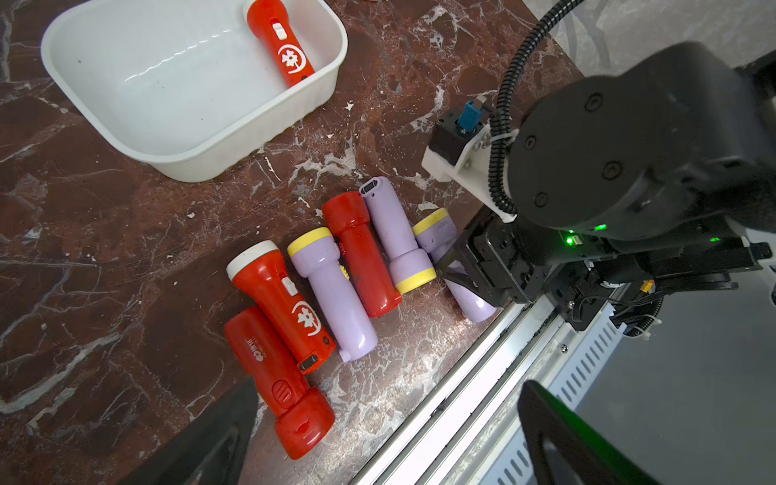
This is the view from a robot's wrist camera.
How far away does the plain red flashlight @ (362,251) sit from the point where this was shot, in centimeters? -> From where the picture was taken, the plain red flashlight @ (362,251) is about 27.3 cm away.
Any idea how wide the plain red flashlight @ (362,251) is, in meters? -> The plain red flashlight @ (362,251) has a width of 0.034 m.
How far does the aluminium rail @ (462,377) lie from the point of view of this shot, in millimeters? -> Looking through the camera, the aluminium rail @ (462,377) is about 302 mm away.
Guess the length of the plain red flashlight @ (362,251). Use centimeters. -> In the real world, the longest dimension of the plain red flashlight @ (362,251) is about 12.0 cm.
